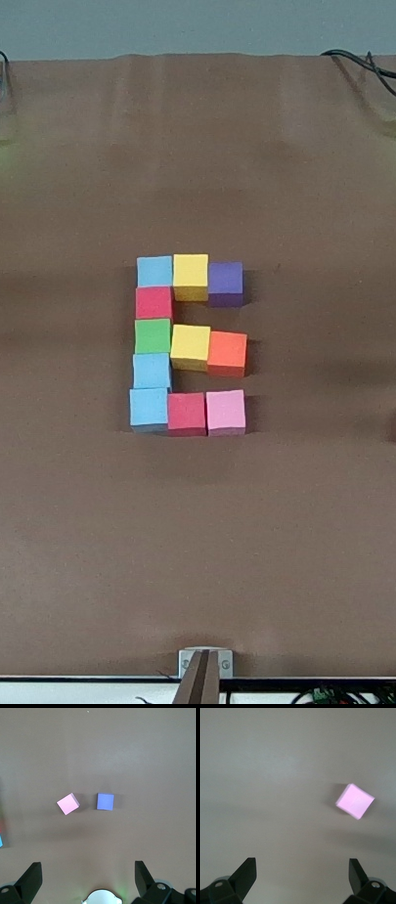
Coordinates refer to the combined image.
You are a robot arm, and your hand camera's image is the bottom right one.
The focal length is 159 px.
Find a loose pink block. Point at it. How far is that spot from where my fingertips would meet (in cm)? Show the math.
Where the fingertips would meet: pixel (302, 867), depth ≈ 16.4 cm
Loose pink block: pixel (355, 800), depth ≈ 37.0 cm
Ahead = object depth - fingertip depth = 37.0 - 16.4 = 20.6 cm
Right of the fingertips ≈ 11.1 cm
Down from the fingertips ≈ -7.8 cm
Total distance = √(ahead² + right² + down²) = √(20.6² + 11.1² + (-7.8)²) = 24.7 cm
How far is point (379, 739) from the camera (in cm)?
40.1
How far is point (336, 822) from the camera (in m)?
0.44
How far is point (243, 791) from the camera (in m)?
0.46
